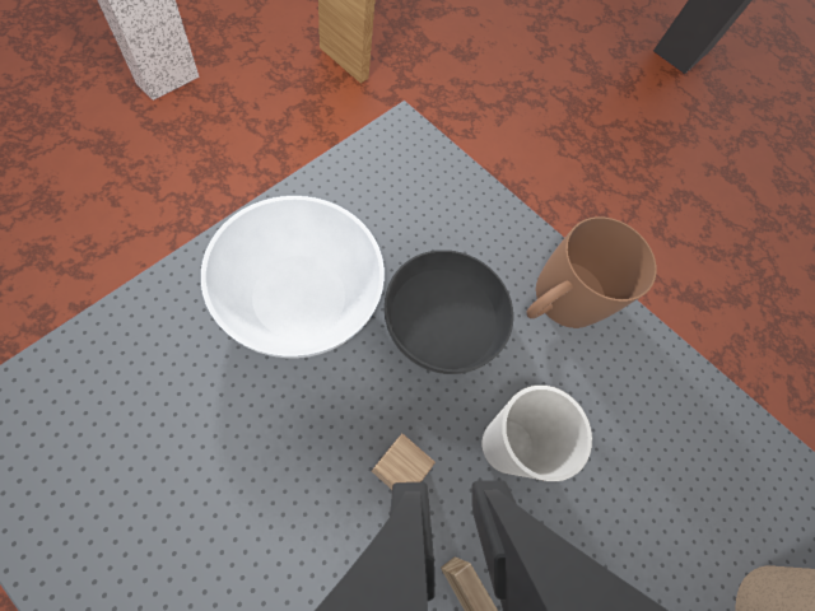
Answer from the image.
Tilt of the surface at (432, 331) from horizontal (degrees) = 0
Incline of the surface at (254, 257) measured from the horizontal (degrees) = 51
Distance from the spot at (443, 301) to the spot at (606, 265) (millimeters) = 175
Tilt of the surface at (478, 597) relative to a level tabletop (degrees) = 1
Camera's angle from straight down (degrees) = 24
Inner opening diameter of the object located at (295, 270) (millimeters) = 144
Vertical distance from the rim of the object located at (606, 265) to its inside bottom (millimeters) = 78
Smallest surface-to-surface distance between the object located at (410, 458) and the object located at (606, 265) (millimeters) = 158
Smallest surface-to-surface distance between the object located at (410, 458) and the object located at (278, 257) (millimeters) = 88
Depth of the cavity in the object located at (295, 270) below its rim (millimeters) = 54
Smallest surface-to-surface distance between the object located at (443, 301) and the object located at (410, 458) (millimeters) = 63
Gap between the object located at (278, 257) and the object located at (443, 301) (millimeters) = 11
